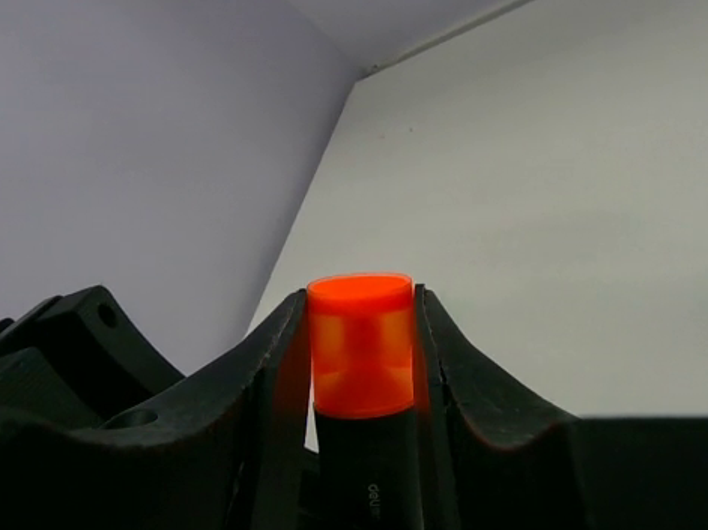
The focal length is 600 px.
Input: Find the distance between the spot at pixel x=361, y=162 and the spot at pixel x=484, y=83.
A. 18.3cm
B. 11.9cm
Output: A. 18.3cm
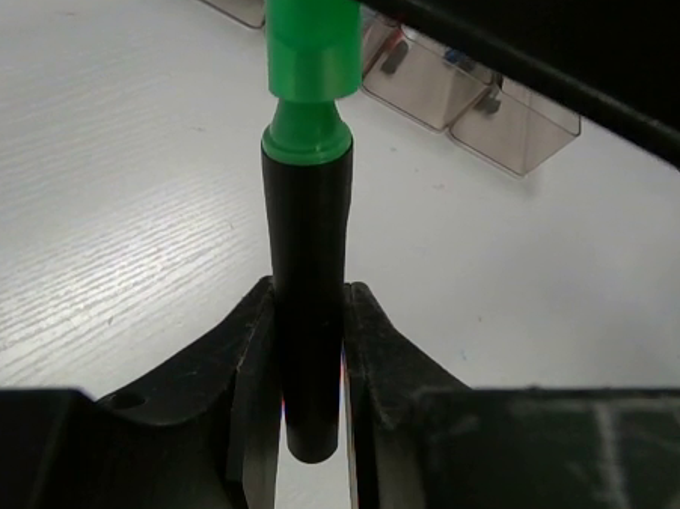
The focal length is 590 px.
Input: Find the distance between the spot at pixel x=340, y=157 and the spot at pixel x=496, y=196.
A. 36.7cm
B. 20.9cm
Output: A. 36.7cm
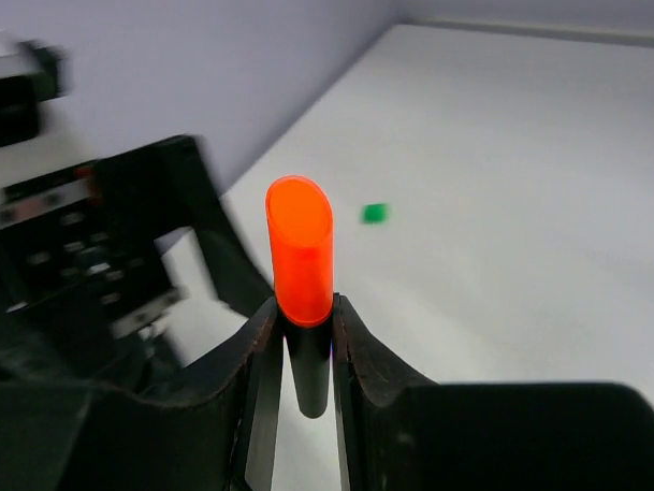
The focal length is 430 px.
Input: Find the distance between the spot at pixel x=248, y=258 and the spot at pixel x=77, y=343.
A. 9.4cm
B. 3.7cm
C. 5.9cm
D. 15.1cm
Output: A. 9.4cm
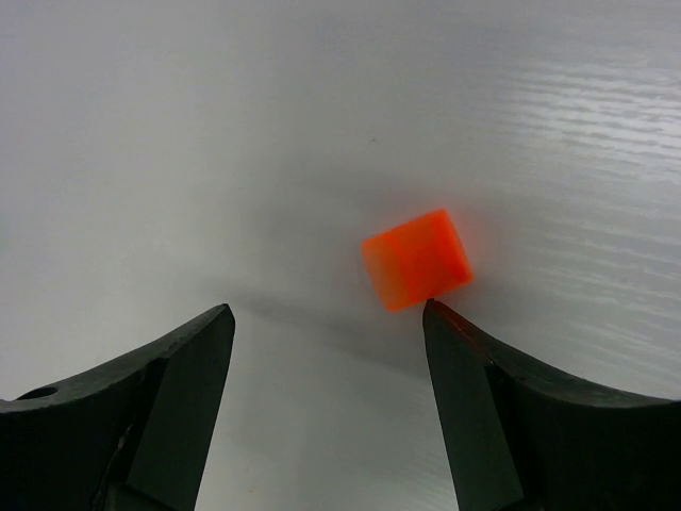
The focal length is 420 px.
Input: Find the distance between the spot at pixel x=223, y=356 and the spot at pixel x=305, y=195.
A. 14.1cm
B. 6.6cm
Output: B. 6.6cm
